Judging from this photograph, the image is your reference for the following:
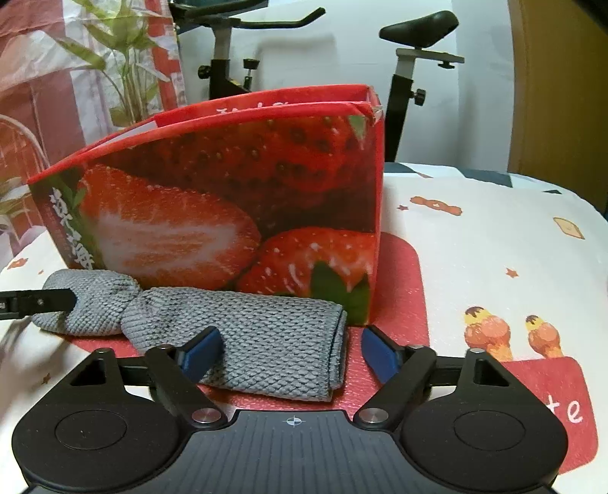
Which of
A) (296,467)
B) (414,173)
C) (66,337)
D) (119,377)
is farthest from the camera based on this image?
(414,173)

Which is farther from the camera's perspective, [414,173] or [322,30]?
[322,30]

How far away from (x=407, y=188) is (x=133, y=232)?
11.89 inches

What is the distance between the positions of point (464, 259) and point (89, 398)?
0.826 feet

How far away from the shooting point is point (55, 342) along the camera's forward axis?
0.183m

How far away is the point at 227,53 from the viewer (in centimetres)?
72.2

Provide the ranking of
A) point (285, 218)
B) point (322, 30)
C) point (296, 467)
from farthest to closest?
point (322, 30) → point (285, 218) → point (296, 467)

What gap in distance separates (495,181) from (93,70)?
2.719 ft

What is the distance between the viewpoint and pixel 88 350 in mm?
175

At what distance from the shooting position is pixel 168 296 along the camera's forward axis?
0.575 ft

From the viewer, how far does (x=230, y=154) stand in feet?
0.391

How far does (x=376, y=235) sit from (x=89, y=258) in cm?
23.4

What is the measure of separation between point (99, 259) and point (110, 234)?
0.043 metres

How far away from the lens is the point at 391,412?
5.7cm

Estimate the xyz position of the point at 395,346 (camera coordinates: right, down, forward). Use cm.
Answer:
(4.1, 3.2, 10.3)

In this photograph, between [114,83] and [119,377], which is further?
[114,83]

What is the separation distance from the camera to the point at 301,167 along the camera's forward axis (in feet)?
0.378

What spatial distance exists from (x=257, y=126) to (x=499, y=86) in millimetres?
715

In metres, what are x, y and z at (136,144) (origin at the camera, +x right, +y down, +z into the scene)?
(-0.082, -0.065, 0.126)

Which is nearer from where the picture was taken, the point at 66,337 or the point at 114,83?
the point at 66,337

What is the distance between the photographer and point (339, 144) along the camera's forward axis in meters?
0.105

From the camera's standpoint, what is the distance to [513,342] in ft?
0.442

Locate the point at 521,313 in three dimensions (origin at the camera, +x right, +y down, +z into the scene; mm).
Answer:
(164, 34, 149)
